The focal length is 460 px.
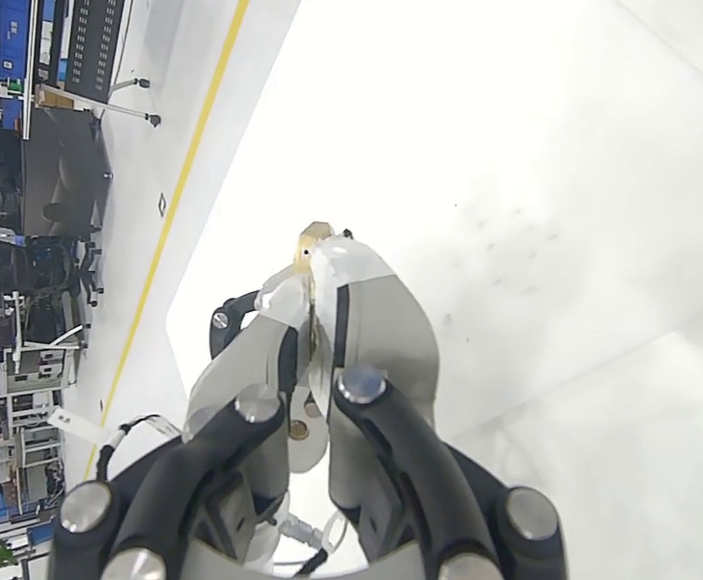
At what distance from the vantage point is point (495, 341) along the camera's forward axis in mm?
333

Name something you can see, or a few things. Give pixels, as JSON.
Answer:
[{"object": "small brass key", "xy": [311, 240]}]

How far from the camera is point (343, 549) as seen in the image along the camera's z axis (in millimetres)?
491

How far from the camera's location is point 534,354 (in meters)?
0.313

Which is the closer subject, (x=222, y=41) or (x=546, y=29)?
(x=546, y=29)

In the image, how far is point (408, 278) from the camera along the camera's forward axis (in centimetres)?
38.4

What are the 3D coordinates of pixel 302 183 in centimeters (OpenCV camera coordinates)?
(-4.7, -11.0, 48.7)

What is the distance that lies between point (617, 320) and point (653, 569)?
14.1 cm

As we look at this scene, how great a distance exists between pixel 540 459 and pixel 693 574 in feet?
0.301

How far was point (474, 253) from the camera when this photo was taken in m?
0.339

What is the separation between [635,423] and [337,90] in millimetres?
348

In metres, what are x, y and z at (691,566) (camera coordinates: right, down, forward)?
(0.181, 0.147, 0.259)

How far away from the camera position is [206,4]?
2.195 m

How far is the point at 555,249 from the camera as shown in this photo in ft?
0.977

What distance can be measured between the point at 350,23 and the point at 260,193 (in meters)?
0.213

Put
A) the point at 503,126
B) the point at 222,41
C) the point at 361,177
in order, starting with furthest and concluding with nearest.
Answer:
the point at 222,41 > the point at 361,177 > the point at 503,126

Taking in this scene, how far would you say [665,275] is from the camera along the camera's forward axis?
0.258 meters
